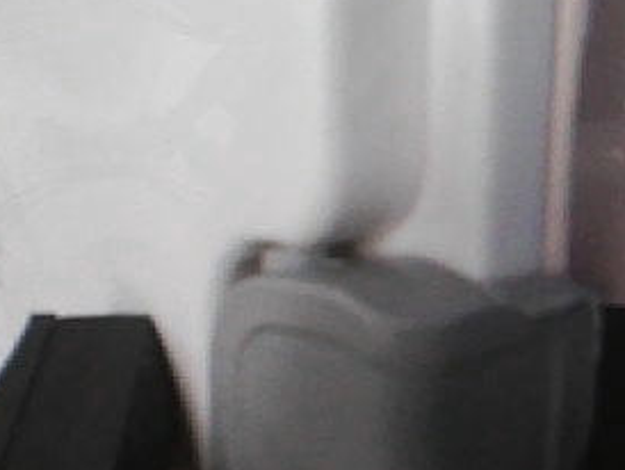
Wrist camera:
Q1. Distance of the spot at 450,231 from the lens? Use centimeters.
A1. 9.7 cm from the camera.

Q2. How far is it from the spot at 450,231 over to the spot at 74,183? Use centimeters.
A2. 4.7 cm or so.

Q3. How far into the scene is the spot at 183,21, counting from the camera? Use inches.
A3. Estimated at 4.3 in.

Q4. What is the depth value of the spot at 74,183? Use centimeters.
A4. The depth is 12.4 cm.

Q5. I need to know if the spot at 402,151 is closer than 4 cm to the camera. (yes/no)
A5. No

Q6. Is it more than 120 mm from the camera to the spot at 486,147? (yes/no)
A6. No

